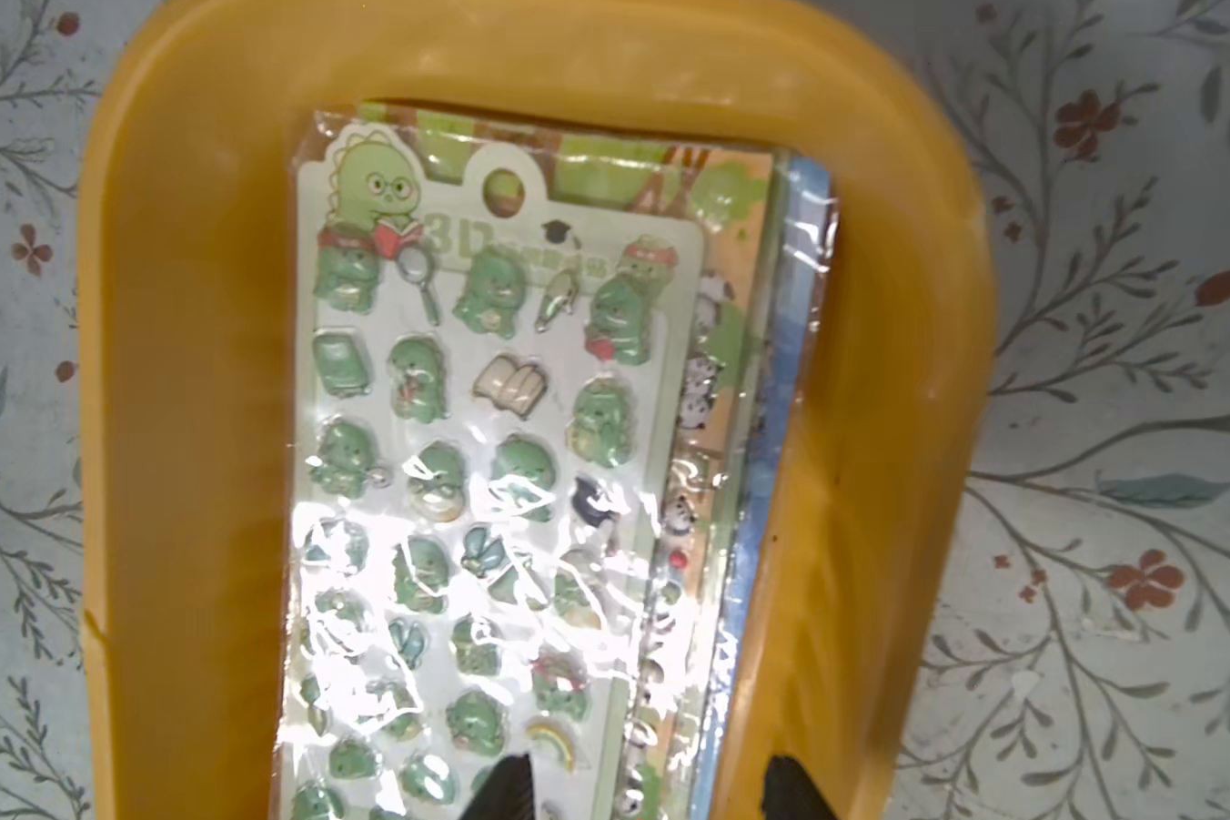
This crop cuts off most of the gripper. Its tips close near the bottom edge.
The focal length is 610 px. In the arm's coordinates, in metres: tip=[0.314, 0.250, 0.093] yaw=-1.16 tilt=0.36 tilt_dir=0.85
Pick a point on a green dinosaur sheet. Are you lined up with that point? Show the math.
Green dinosaur sheet: at (468, 476)
Where the gripper would land: (688, 654)
Offset right in the picture ≈ -0.052 m
Offset up in the picture ≈ 0.037 m
Picture right, in the arm's axes = (cos(yaw), sin(yaw)) = (cos(-1.16), sin(-1.16)) = (0.399, -0.917)
Picture up, in the arm's axes = (-sin(yaw), cos(yaw)) = (0.917, 0.399)
Move = offset right · picture right + offset up · picture up = -0.052 · (0.399, -0.917) + 0.037 · (0.917, 0.399) = (0.013, 0.062) m
Target = tip + move = (0.314, 0.250) + (0.013, 0.062) = (0.327, 0.312) m
Distance to move = √(0.013² + 0.062²) = 0.063 m
Lined up (within 0.02 m)? 0.063 ≥ 0.02, so no
